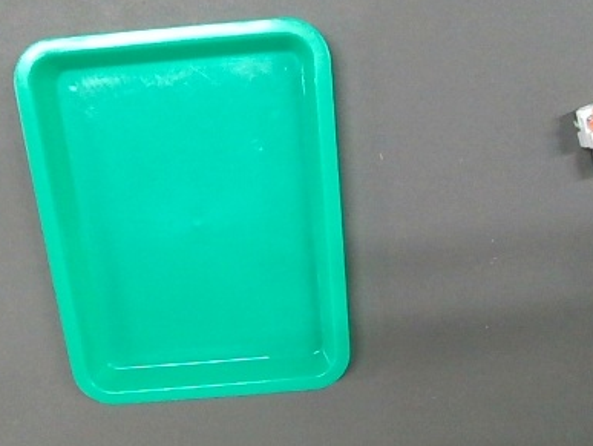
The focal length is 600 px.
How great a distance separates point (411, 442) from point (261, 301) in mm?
217

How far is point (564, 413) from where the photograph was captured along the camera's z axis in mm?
591

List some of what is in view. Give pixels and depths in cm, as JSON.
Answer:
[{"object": "green tray", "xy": [175, 37], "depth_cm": 50.3}]

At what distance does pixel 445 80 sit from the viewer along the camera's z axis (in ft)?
1.74

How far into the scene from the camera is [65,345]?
22.78 inches

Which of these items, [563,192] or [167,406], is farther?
[167,406]

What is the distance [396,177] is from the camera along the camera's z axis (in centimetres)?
54.5

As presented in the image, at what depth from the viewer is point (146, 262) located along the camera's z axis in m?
0.56

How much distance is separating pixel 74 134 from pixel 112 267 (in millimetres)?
126

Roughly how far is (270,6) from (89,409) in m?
0.42

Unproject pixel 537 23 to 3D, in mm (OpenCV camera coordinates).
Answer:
(206, -170, 520)

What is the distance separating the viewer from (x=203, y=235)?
1.824ft

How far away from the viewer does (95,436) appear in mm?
597

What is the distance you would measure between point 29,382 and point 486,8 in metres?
0.55

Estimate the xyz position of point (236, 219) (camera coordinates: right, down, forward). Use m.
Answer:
(-0.055, -0.002, 0.553)

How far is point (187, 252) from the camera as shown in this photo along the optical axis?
559 mm

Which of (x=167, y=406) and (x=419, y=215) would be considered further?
(x=167, y=406)
